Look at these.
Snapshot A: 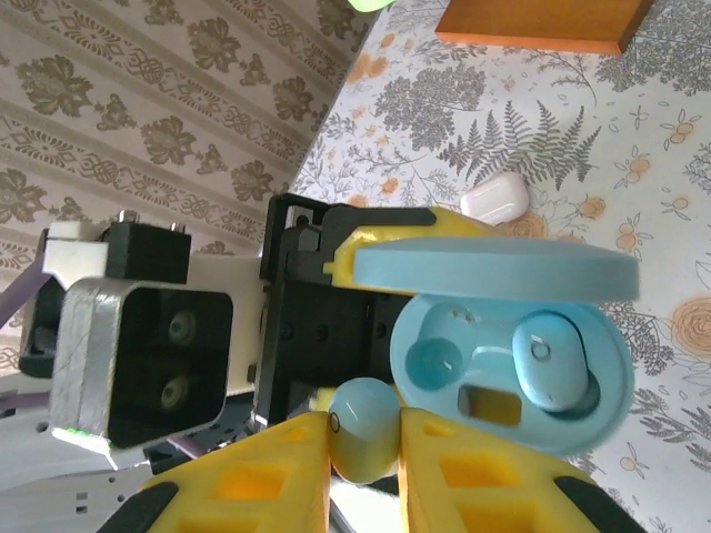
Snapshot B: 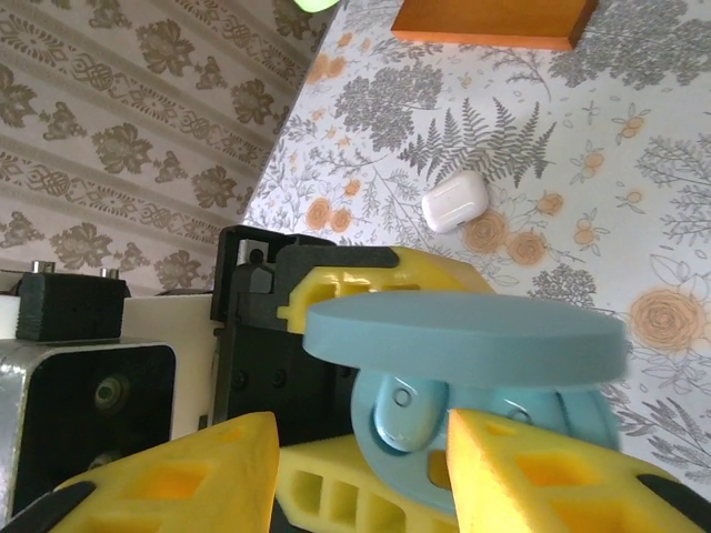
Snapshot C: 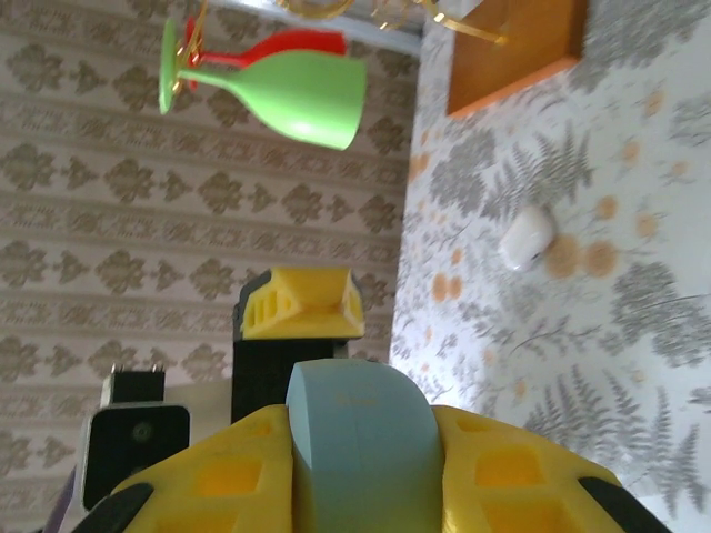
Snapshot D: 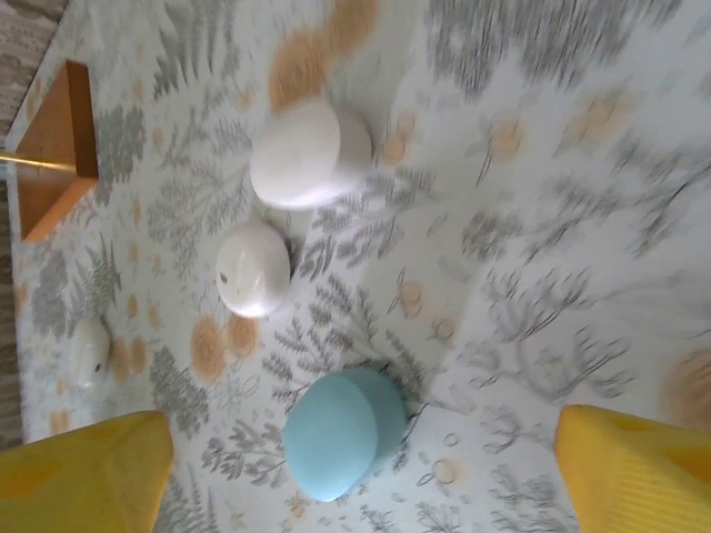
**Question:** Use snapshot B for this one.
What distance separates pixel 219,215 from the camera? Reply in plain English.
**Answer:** Maybe 68.7 cm.

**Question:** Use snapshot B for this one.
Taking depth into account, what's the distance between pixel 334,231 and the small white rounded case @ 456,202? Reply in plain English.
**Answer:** Straight line: 16.4 cm.

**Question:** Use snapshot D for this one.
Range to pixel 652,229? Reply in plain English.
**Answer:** The camera is 12.1 cm from pixel 652,229.

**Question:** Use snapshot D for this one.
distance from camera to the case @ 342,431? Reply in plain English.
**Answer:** 16.3 cm.

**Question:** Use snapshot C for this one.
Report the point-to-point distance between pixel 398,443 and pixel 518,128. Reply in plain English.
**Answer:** My estimate is 44.2 cm.

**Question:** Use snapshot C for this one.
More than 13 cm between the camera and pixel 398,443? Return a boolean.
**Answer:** False

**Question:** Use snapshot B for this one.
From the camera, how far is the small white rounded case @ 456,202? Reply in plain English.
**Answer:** I'd say 37.9 cm.

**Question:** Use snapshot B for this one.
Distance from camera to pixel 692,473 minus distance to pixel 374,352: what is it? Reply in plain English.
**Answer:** Pixel 692,473 is farther by 18.4 cm.

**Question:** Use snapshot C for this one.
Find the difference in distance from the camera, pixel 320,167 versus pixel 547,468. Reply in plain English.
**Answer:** About 68.7 cm.

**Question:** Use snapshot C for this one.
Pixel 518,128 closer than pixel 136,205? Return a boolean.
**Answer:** True

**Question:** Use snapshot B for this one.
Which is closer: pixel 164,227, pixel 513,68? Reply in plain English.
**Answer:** Pixel 513,68, I think.

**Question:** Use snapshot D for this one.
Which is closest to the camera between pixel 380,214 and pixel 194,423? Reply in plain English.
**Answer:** Closer: pixel 380,214

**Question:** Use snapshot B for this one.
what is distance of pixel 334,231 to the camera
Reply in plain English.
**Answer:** Maybe 49.8 cm.

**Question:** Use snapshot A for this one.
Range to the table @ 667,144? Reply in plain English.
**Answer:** It's about 32.2 cm away.

